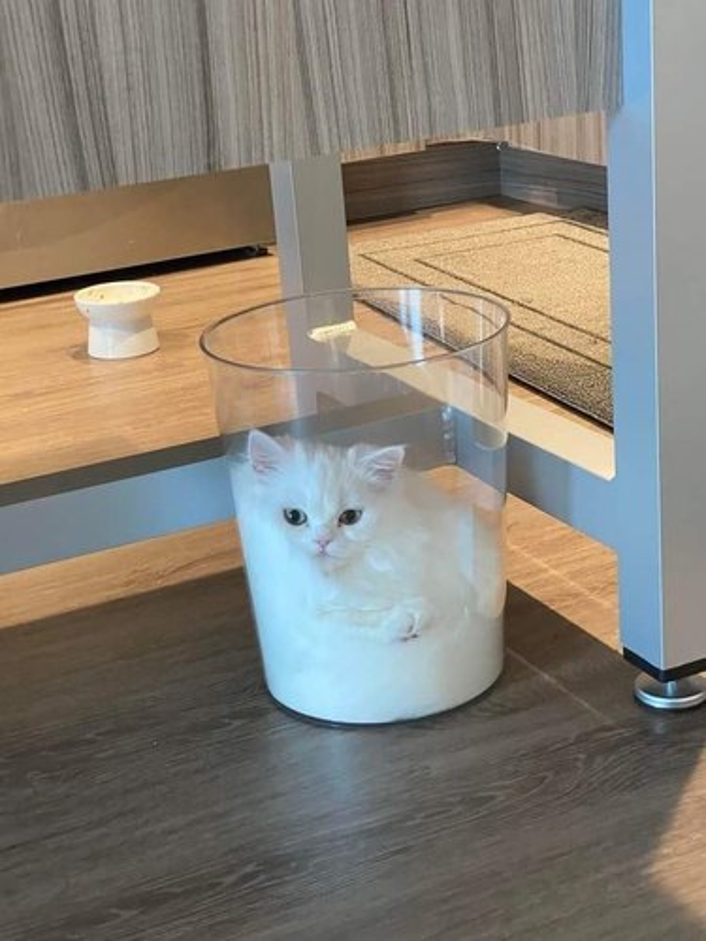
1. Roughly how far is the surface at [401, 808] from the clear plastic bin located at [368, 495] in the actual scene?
About 0.24 m.
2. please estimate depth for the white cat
About 1.61 m.
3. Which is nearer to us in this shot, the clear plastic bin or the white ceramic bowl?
The clear plastic bin.
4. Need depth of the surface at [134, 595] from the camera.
About 1.92 m.
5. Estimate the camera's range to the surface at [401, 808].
About 1.55 m.
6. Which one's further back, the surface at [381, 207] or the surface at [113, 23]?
The surface at [381, 207].
